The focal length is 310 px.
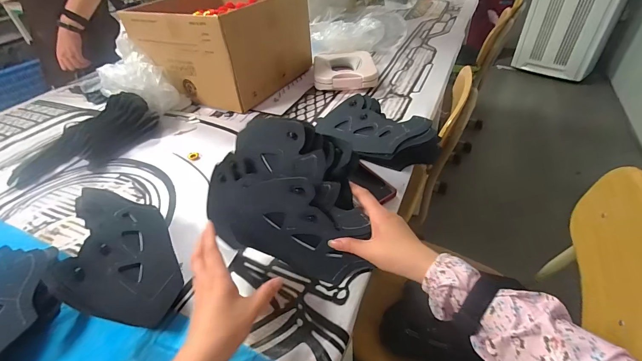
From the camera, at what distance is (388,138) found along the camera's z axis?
55.1 cm

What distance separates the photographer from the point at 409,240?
1.216 feet

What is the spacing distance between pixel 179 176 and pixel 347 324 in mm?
419

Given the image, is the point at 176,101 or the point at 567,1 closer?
the point at 176,101

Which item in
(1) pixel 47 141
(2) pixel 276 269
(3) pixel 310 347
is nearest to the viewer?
(3) pixel 310 347

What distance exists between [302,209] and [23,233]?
0.472 metres

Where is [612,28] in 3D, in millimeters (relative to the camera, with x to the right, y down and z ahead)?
(1406, -732, 1516)

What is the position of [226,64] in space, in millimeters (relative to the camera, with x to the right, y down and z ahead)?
(-202, -248, 674)

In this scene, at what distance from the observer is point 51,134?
2.374 ft

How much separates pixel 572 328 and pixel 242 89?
682 mm

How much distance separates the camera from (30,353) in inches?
14.29

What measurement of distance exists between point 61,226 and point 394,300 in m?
0.613

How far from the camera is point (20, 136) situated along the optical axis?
0.717m

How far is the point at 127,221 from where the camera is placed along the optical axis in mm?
433

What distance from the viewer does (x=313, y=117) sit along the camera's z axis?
0.733 m

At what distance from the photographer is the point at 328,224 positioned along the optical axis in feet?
1.335

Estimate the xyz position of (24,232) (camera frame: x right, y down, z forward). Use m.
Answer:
(-0.479, 0.084, 0.507)

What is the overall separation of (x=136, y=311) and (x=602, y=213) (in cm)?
68.4

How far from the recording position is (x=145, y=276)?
392 millimetres

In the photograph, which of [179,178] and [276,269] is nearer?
[276,269]

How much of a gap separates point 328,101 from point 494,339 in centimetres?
61.4

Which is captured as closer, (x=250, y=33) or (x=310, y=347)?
(x=310, y=347)

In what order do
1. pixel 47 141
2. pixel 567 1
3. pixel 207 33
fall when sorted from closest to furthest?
pixel 207 33 < pixel 47 141 < pixel 567 1
